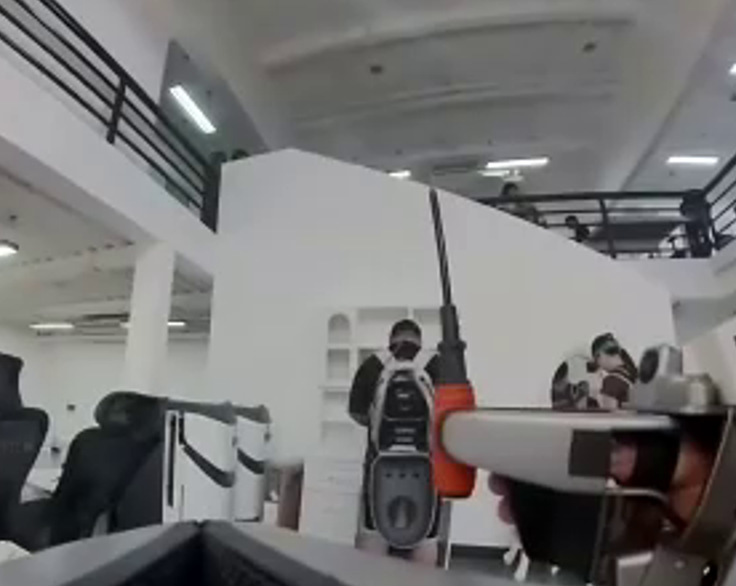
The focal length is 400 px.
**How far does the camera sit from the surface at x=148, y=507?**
Roughly 189.5 centimetres from the viewpoint.

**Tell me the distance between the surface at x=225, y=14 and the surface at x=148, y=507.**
Around 563.5 centimetres.

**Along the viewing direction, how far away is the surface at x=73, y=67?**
Roughly 221.3 centimetres from the viewpoint.

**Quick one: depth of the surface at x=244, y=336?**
About 351.9 centimetres from the camera.

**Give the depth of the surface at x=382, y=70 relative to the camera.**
Close to 603.0 centimetres.

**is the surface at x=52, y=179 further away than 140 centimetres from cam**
Yes.

